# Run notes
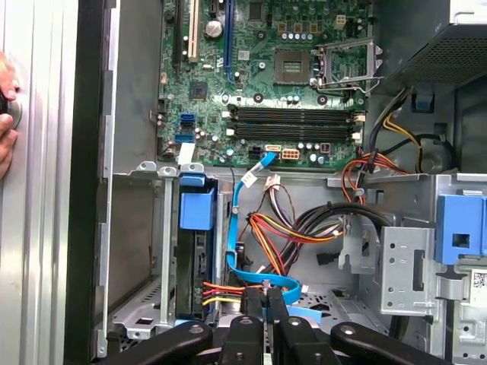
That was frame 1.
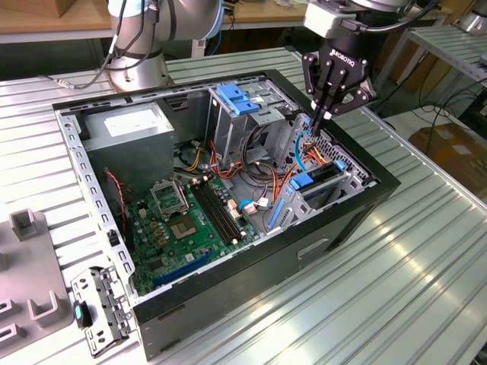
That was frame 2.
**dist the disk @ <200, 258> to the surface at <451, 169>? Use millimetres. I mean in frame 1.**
302 mm.

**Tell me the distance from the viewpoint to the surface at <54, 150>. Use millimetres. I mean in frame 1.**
386 mm.

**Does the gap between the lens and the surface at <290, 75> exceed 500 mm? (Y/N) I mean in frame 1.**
N.

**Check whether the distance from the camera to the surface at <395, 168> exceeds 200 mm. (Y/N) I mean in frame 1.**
Y.

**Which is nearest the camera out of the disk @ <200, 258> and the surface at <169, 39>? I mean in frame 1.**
The disk @ <200, 258>.

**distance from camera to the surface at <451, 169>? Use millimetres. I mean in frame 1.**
339 mm.

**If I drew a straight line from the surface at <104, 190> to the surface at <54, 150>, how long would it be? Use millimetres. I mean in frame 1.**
234 mm.

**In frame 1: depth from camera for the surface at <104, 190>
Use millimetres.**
210 mm.

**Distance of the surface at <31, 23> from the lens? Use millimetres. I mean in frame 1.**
386 mm.

